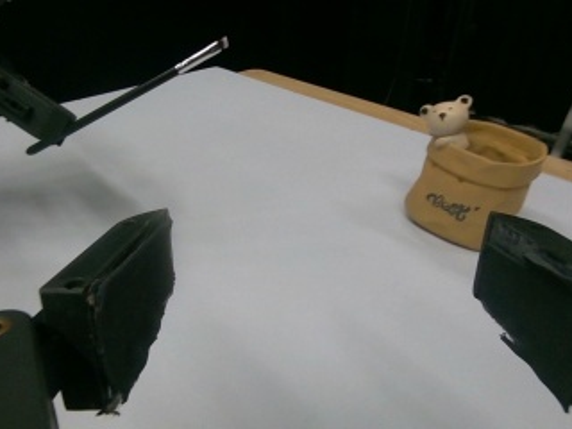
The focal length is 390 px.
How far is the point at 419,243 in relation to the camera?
30.4 centimetres

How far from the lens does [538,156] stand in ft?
0.912

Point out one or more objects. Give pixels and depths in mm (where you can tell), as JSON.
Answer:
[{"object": "little bear", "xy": [447, 118], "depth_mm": 265}, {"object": "pot", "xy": [474, 183], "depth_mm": 268}, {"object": "brush", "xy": [143, 88]}]

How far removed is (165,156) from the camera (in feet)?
1.373

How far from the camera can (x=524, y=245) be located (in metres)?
0.079

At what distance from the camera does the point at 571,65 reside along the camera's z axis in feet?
5.716

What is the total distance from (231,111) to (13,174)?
26.3 centimetres

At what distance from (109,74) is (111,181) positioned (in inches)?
34.66

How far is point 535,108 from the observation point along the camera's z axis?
6.339ft

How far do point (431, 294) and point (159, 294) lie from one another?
219 mm

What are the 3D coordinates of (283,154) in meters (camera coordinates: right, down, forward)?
(-0.003, -0.065, 0.424)

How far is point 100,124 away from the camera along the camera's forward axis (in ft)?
1.598

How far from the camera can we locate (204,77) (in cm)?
64.6

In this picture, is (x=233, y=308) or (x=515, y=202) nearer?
(x=233, y=308)

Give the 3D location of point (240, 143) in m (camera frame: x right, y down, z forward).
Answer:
(-0.052, -0.081, 0.445)

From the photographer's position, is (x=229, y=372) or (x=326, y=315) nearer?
(x=229, y=372)

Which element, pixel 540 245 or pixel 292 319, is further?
pixel 292 319

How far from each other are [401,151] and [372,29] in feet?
4.093
